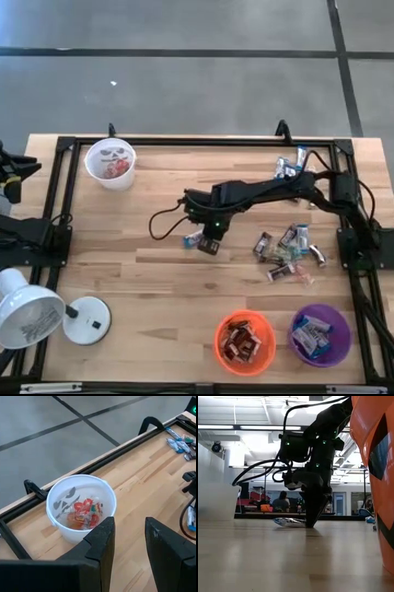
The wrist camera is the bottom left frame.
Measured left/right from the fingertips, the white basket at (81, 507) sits 10 cm to the left.
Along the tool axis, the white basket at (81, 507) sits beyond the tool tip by 30 cm.
